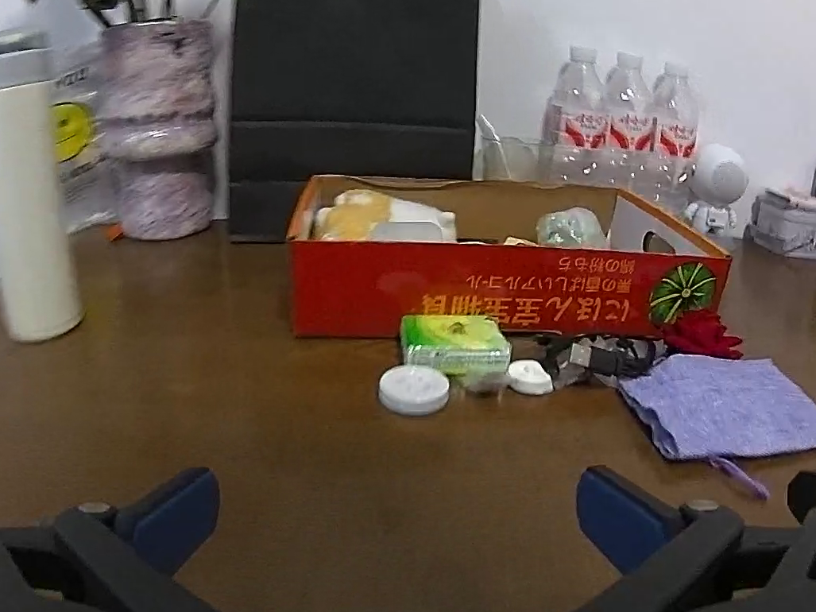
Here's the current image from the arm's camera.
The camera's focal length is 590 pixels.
Prompt: If x-coordinates increased from the right edge toward the left edge, would the white round lid have a higher x-coordinate than the white flask?
Response: No.

Prompt: If this image were projected onto a see-through screen, is the purple cloth pouch on the left or right for viewers behind the screen?
Response: Left.

Prompt: If the white flask slides left in the image, does the sideways gap between it and the purple cloth pouch get smaller?
Response: No.

Prompt: Relative to the smaller white cap at pixel (531,378), is steering to the left a move toward or away from it?
Response: Away from.

